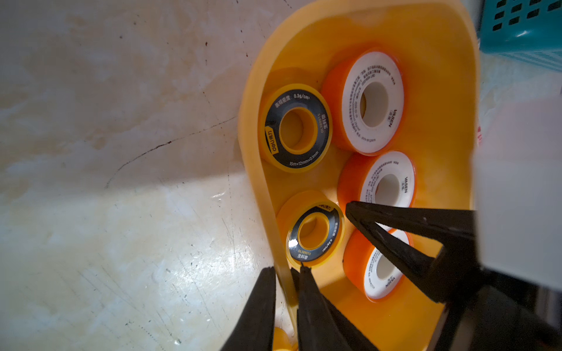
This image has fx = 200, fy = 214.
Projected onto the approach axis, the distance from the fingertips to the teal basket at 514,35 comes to 6.9 in.
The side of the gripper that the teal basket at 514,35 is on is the right.
